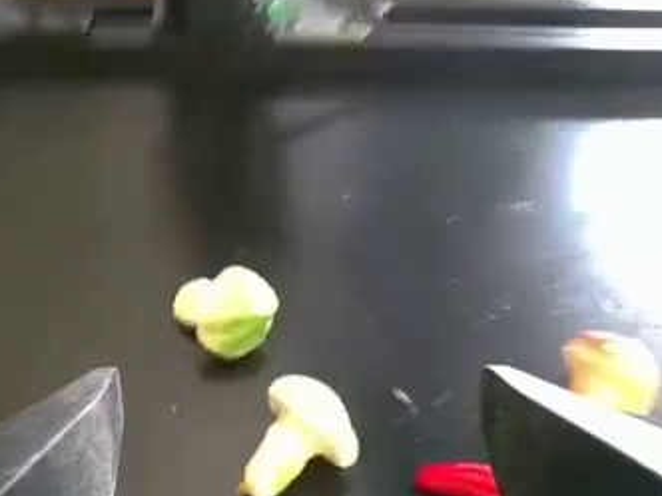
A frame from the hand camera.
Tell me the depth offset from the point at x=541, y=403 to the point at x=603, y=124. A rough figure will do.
0.25 m
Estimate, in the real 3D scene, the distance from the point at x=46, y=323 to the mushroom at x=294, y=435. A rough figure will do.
0.10 m
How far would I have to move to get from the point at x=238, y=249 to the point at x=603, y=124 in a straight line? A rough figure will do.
0.20 m
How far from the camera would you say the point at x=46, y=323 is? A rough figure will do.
0.21 m
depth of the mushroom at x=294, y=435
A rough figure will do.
0.17 m
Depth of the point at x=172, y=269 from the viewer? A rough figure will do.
0.23 m
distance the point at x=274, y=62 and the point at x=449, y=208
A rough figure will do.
0.13 m
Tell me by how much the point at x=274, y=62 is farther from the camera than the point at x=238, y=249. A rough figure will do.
0.10 m
